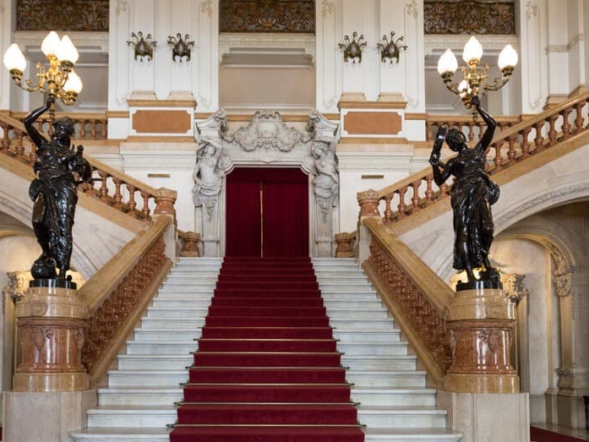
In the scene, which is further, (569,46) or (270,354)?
(569,46)

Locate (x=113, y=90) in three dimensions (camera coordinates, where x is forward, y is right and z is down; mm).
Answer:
(14855, -3349, -2410)

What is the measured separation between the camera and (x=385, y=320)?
8.94 metres

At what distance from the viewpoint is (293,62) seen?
16755 mm

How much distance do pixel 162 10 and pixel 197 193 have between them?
363 cm

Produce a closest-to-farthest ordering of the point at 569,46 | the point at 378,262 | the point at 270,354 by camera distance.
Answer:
the point at 270,354 → the point at 378,262 → the point at 569,46

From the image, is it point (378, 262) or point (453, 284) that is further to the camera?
point (453, 284)

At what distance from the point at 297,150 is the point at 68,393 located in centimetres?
916

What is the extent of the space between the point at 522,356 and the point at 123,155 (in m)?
7.76

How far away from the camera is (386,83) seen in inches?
593

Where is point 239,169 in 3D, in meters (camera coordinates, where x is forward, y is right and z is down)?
(15.03, -1.03, -0.96)

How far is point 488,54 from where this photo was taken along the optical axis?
16209 mm

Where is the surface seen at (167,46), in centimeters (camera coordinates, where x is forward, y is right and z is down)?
(1501, -237, -326)

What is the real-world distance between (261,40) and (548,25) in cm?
553

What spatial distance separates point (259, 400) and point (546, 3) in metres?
11.6

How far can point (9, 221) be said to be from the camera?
12.4m

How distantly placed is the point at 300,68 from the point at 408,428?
497 inches

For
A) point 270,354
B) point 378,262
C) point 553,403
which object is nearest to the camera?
point 270,354

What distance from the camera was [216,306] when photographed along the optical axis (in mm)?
9438

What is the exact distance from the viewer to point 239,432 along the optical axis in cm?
642

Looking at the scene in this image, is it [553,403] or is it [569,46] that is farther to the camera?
[569,46]

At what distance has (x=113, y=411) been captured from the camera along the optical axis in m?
6.70

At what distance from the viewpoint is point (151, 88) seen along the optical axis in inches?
584
